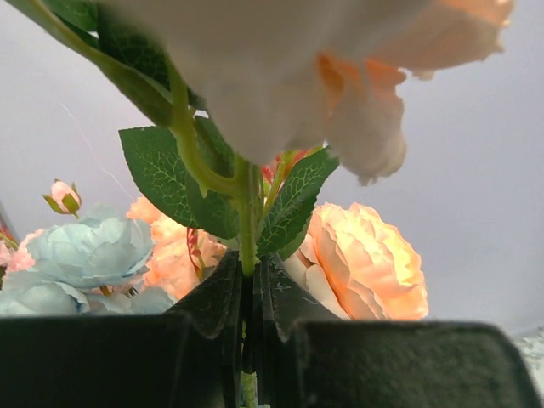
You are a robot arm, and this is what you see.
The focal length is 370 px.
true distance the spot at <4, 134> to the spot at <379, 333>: 564 millimeters
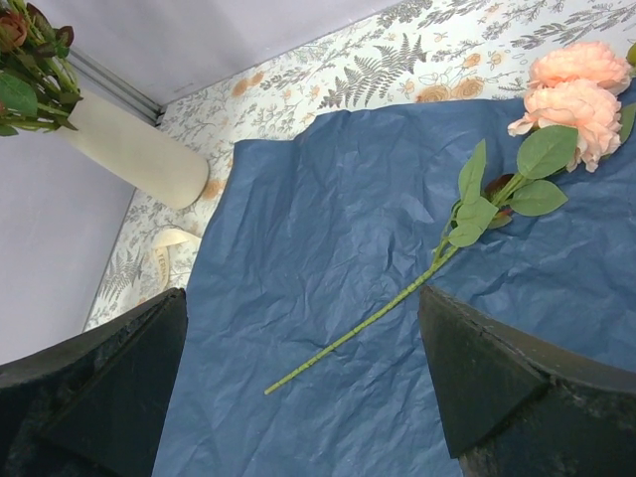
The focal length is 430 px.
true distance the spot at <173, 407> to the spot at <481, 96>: 496 millimeters
